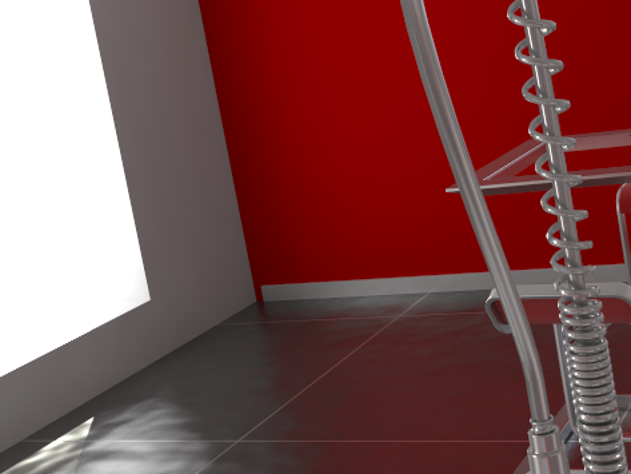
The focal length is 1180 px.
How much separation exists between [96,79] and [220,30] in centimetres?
92

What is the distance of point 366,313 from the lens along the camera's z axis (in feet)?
20.4

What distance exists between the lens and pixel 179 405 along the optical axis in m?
5.36

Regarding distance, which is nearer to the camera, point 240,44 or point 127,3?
point 127,3

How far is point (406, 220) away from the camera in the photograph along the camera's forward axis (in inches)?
249

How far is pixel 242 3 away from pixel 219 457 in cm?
278

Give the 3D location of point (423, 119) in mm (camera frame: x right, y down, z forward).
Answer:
(560, -610, 6124)

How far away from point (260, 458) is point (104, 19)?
2.49 meters

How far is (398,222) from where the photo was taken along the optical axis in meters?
6.36

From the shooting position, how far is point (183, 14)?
647cm

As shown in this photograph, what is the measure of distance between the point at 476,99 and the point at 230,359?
1.77 m

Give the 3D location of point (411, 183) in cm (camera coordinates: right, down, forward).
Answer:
(51, -28, 625)

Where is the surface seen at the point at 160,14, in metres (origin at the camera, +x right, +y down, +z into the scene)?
(-0.81, -1.18, 6.30)

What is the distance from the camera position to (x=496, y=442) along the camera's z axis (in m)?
4.21

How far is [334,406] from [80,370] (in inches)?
53.8

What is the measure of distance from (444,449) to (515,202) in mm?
2054

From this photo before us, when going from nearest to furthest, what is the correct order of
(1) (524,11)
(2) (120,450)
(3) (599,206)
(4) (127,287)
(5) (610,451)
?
(1) (524,11) < (5) (610,451) < (2) (120,450) < (3) (599,206) < (4) (127,287)

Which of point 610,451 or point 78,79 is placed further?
point 78,79

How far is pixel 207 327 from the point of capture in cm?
652

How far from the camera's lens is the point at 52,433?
535 centimetres

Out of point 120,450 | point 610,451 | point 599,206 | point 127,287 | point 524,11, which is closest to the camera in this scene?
point 524,11

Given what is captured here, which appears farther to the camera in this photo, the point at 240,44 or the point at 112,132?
the point at 240,44

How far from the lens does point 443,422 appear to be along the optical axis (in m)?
4.50
